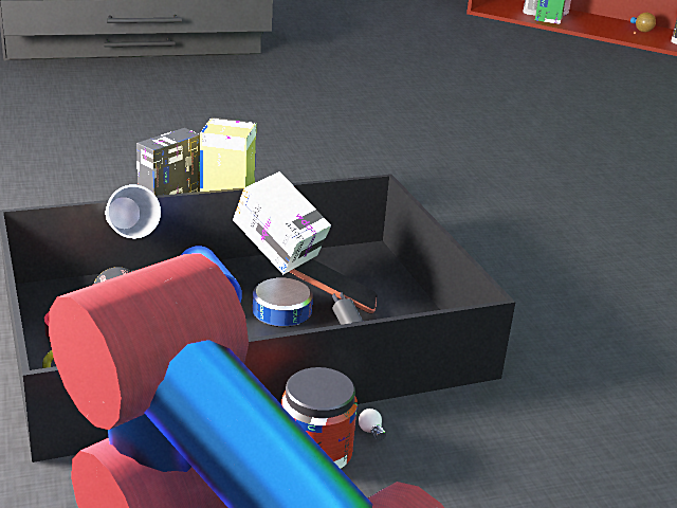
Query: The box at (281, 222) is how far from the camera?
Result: The camera is 1.32 m from the box at (281, 222).
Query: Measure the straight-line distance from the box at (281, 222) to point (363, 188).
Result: It comes to 0.26 m.
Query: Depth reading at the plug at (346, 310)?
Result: Maybe 1.34 m.
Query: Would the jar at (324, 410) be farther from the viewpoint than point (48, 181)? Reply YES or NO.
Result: NO
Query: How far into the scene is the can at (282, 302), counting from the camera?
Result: Estimated at 1.35 m.
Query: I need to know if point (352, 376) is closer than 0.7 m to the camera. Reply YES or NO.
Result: NO
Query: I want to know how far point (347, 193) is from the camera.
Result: 1.54 m, roughly.
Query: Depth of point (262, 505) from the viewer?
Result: 0.70 m, roughly.
